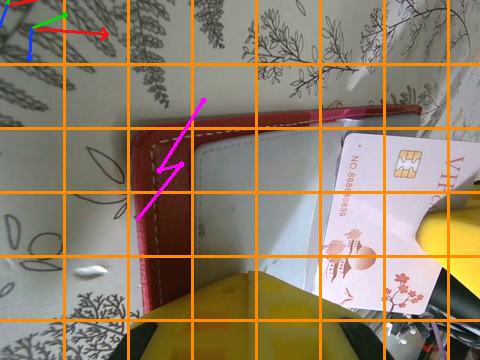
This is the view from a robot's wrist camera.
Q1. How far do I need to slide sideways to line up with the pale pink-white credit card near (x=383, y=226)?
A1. Right: 5.9 centimeters.

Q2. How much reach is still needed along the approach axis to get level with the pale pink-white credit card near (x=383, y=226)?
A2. 3.6 centimeters.

